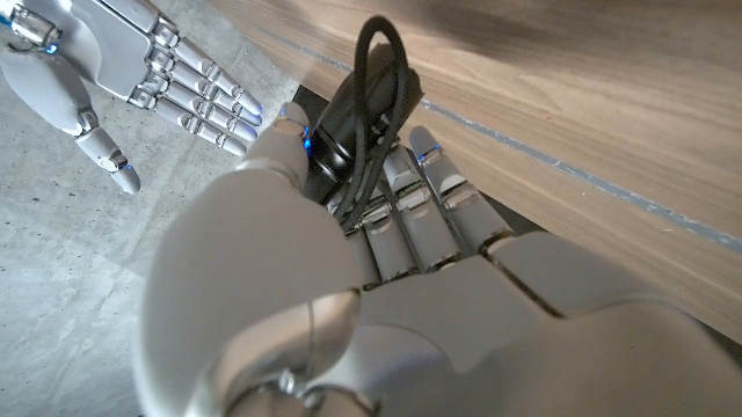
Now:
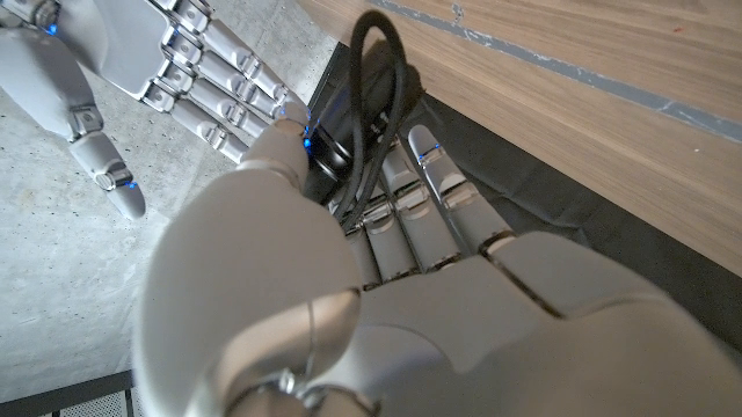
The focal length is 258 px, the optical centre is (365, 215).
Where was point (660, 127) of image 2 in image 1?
[557, 176]
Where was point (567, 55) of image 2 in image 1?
[485, 122]
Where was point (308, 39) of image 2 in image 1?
[271, 82]
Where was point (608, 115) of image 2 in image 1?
[522, 165]
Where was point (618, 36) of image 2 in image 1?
[515, 116]
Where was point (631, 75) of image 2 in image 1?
[529, 141]
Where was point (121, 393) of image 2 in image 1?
out of view
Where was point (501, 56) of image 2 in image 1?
[439, 116]
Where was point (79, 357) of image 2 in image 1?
out of view
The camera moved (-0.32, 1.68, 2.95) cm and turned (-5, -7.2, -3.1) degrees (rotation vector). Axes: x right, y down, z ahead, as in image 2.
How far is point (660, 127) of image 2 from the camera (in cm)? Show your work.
Same point in image 1: (557, 176)
Lens distortion: small, but non-square pixels can throw off triangulation
Depth by eye ≈ 20.4 cm
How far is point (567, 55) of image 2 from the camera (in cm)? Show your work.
Same point in image 1: (485, 122)
Lens distortion: small, but non-square pixels can throw off triangulation
Depth by eye ≈ 20.5 cm
